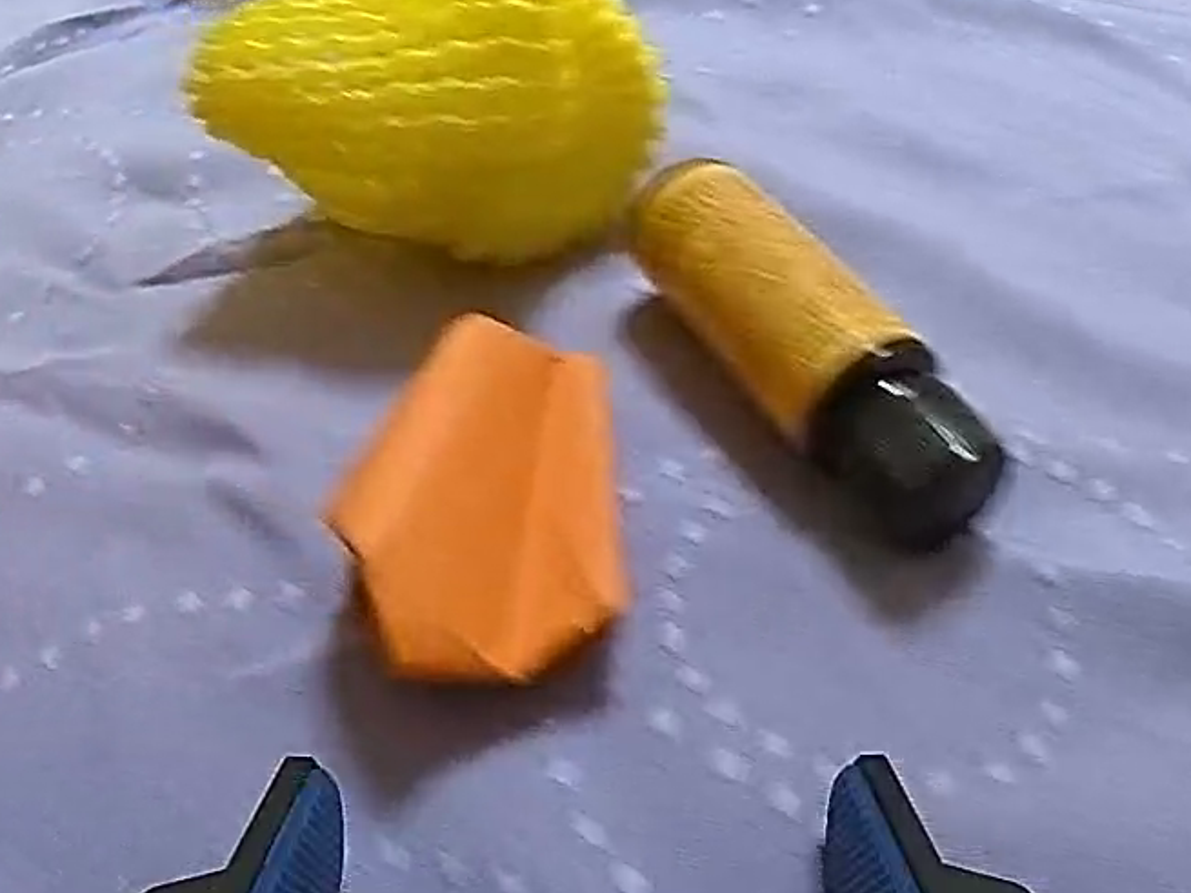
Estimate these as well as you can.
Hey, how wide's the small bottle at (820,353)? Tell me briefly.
For the small bottle at (820,353), the width is 2.2 cm.

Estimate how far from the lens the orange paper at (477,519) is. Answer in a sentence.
The estimated depth of the orange paper at (477,519) from the camera is 13.8 cm.

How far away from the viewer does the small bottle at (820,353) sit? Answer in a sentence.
From the lens, the small bottle at (820,353) is about 14.6 cm away.

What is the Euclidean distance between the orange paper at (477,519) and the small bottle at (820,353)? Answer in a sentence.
The Euclidean distance from the orange paper at (477,519) to the small bottle at (820,353) measures 5.0 cm.

